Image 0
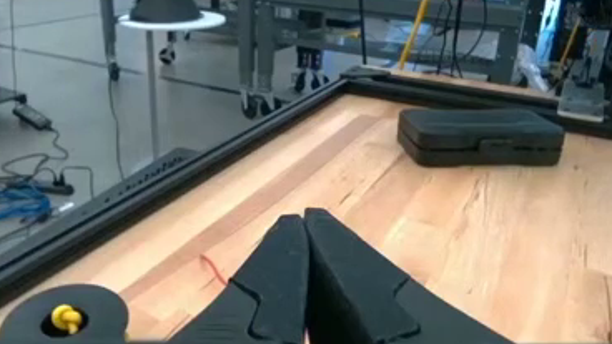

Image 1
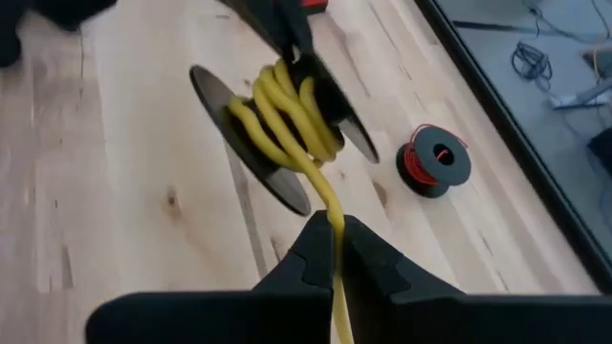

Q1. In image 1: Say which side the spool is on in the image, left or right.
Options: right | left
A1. right

